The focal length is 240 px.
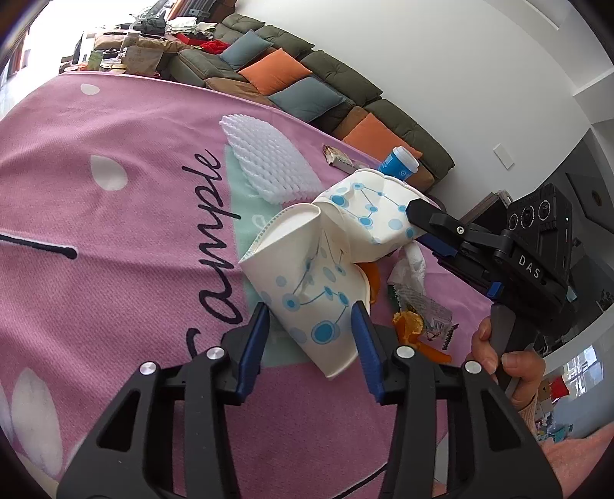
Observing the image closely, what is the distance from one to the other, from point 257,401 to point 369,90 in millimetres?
2214

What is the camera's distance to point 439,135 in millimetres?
1628

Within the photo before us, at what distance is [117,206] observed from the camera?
0.114 m

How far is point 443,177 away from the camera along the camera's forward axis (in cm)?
166.2

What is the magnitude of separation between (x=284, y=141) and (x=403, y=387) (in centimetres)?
27.2

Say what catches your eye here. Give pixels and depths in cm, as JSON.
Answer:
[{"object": "blue lidded cup", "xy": [397, 165], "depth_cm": 47.3}]

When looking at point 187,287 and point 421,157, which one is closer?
point 187,287

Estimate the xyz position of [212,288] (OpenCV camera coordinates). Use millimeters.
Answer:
(-58, 25, 134)

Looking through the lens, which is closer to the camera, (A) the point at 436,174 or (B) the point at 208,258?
(B) the point at 208,258

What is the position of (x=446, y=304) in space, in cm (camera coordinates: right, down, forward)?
(22.7, 9.5, 33.5)

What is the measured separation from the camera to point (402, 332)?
20.6 cm

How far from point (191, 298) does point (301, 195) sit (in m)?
0.155

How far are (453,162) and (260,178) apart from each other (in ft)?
6.645

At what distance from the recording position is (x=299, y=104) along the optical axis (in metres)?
1.630

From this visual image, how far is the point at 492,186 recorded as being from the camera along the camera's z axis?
150.3 cm

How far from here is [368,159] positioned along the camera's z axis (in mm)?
509

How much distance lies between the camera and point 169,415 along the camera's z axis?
6.0 centimetres
